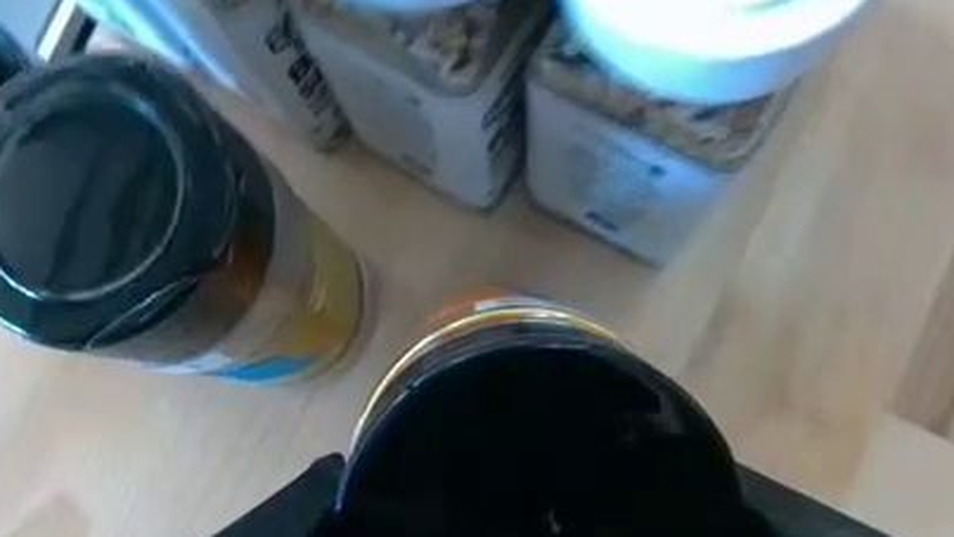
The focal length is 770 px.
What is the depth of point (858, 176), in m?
0.24
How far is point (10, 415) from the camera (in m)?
0.21
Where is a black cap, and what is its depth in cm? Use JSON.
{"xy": [98, 178], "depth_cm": 10.2}
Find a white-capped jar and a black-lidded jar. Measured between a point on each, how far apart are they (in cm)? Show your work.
White-capped jar: at (635, 154), depth ≈ 13.4 cm
Black-lidded jar: at (145, 251), depth ≈ 10.0 cm
Difference in the image plane ≈ 7.5 cm
Depth difference = 13.4 − 10.0 = 3.4 cm
Straight-line distance = √(difference in the image plane² + depth difference²) = √(7.5² + 3.4²) = 8.2 cm
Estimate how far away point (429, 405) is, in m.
0.08
